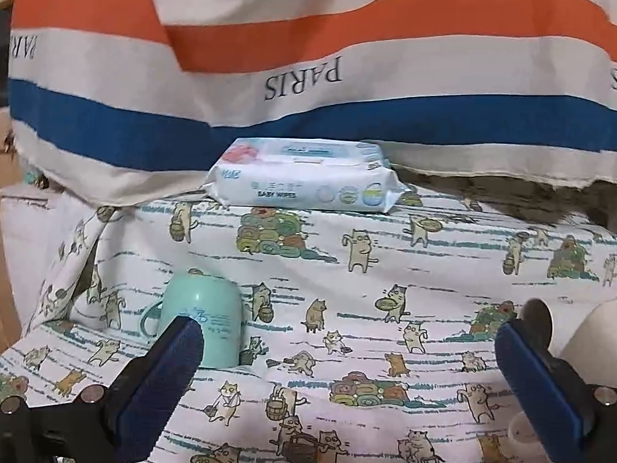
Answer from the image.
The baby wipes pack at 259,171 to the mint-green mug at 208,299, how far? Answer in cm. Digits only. 14.1
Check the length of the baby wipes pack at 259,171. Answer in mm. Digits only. 203
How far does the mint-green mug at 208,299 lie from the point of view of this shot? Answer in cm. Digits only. 31.6
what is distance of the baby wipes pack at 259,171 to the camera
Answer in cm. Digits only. 35.4
